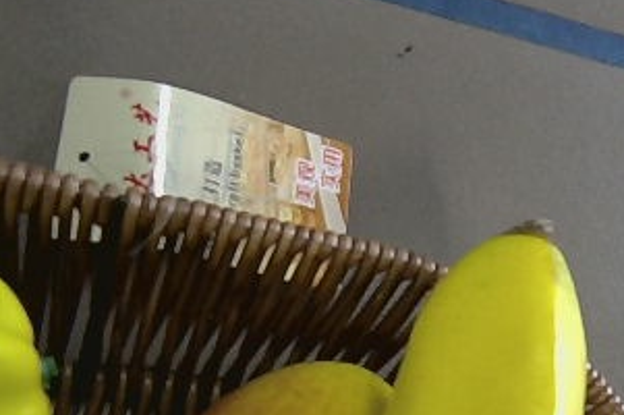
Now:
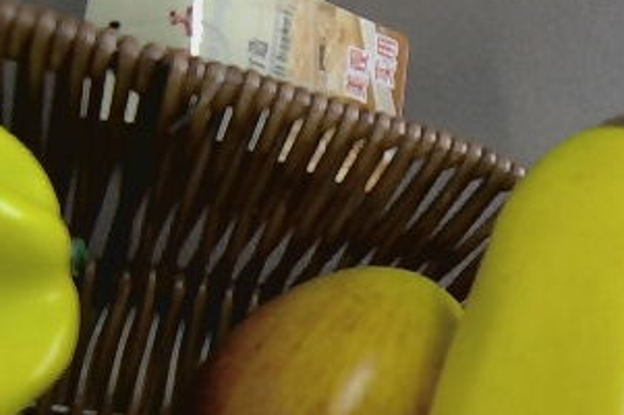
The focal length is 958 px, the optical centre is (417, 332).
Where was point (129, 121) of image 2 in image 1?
[94, 248]
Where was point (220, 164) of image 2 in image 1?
[177, 280]
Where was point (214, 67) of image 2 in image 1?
[165, 200]
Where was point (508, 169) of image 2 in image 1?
[434, 269]
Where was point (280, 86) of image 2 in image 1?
[224, 212]
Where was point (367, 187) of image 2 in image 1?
[309, 292]
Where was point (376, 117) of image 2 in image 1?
[311, 232]
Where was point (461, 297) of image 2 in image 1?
[401, 382]
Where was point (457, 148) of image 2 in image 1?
[385, 255]
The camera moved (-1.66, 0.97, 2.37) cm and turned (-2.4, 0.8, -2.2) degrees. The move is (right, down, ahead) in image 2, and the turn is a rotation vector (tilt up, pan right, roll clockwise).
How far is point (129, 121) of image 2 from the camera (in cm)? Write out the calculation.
Same point in image 1: (94, 248)
Lens distortion: small
Without the rotation = (94, 248) rotated by (2.4, -0.8, 2.2) degrees = (82, 194)
Disparity in y = 194 - 121 = 73 px
Pixels from centre = 194 - 332 = -138 px
Depth = (focal length * move down - pixels from centre * move ahead) / disparity = (958 * 0.97 - (-138) * 2.37) / 73 = (929.26 - (-327.06)) / 73 = 1256.32 / 73 = 17.2 cm
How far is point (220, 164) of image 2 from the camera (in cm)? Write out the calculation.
Same point in image 1: (177, 280)
Lens distortion: small
Without the rotation = (177, 280) rotated by (2.4, -0.8, 2.2) degrees = (165, 230)
Disparity in y = 230 - 164 = 66 px
Pixels from centre = 230 - 332 = -102 px
Depth = (focal length * move down - pixels from centre * move ahead) / disparity = (958 * 0.97 - (-102) * 2.37) / 66 = (929.26 - (-241.74)) / 66 = 1171 / 66 = 17.7 cm
